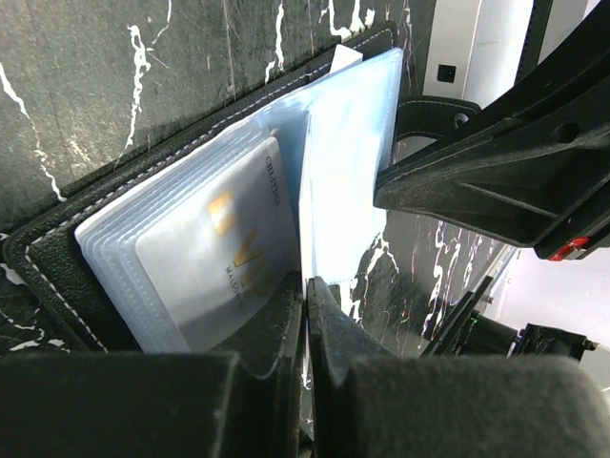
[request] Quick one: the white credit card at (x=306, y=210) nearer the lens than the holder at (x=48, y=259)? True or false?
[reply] False.
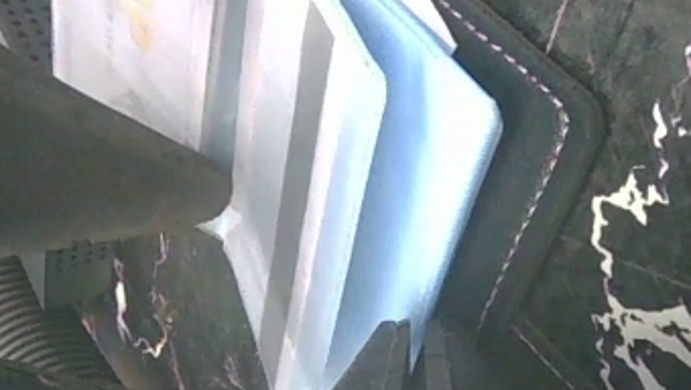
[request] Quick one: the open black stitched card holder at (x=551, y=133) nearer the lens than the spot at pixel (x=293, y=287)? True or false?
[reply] True.
